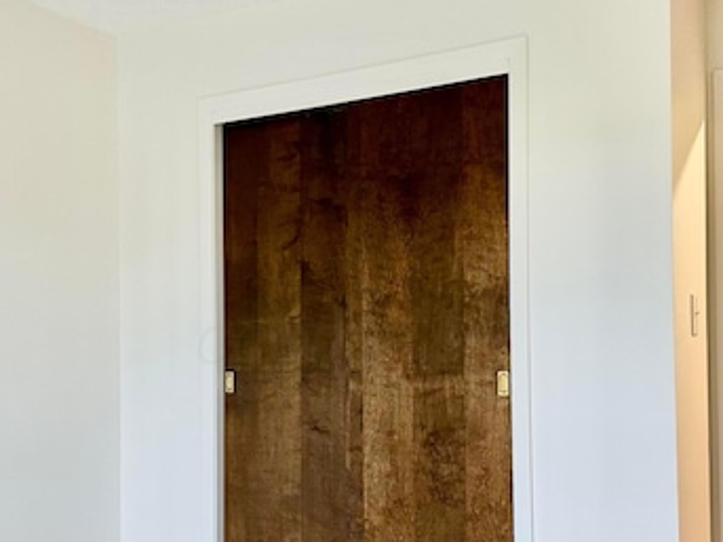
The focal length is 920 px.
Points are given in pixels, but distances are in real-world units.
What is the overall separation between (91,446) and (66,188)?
0.98m

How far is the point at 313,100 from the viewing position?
3275 mm

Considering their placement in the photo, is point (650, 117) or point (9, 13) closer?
point (650, 117)

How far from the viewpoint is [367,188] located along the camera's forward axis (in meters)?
3.16

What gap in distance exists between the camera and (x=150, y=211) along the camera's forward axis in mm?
3615

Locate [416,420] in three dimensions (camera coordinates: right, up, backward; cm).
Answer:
(18, -49, -300)

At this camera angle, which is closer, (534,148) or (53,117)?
(534,148)

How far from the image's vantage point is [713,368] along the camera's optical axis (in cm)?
317

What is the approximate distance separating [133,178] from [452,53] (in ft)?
4.58

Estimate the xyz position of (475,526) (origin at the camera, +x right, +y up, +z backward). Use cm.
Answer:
(36, -81, -287)

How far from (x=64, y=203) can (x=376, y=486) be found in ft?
5.14

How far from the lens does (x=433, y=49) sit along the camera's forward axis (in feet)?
10.1

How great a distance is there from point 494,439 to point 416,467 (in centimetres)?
29

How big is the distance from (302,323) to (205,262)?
470 millimetres

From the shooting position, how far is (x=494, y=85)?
9.80 ft

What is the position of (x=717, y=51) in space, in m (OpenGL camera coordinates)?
(1.22, 0.75, -3.27)

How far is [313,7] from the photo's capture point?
3.31 m

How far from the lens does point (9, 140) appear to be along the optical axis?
3.22 m

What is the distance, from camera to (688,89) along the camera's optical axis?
9.68 ft

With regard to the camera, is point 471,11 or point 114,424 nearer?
point 471,11

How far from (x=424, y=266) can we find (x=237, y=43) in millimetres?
1149
